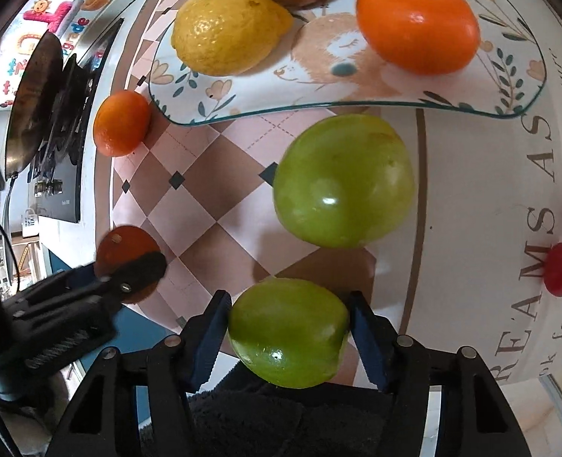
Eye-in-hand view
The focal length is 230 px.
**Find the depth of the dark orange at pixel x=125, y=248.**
120 mm

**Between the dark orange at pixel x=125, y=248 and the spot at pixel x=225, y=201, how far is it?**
72 mm

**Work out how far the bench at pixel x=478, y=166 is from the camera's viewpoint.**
88 mm

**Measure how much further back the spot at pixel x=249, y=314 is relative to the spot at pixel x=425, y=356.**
35 mm

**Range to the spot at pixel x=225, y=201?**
150 mm

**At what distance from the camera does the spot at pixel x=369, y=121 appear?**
74 mm

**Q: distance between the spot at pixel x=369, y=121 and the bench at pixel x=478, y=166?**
75 mm

